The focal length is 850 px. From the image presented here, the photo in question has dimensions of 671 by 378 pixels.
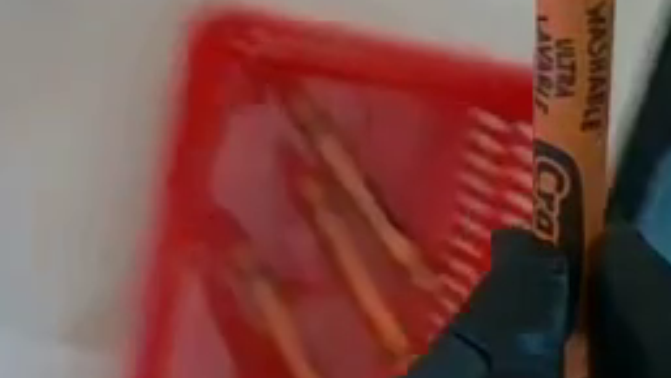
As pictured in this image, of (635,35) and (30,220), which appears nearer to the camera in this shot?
(30,220)

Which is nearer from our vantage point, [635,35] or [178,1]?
[178,1]

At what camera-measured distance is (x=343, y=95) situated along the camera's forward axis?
0.27 m

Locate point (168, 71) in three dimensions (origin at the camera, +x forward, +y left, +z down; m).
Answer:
(0.259, 0.048, -0.035)

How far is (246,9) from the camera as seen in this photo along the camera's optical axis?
0.26 meters

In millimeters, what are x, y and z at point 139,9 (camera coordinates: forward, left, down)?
(253, 55, -52)

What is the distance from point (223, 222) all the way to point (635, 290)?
0.20 metres

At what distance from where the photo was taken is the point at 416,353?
0.979ft

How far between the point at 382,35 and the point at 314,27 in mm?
23

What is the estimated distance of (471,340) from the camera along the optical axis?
0.237 feet

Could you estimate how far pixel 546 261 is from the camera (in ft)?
0.29

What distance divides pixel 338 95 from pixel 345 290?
6.5 centimetres

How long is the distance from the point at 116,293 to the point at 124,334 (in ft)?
0.04

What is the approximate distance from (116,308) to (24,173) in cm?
4.8

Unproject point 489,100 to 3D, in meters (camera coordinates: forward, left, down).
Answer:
(0.277, -0.051, -0.029)

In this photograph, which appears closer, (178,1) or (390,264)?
(178,1)

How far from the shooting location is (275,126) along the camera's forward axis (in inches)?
10.62

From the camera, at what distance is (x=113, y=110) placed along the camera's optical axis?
258mm

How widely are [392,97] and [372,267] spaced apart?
0.06 metres

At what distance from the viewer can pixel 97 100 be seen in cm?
25.6

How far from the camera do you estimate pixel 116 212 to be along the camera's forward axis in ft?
0.87
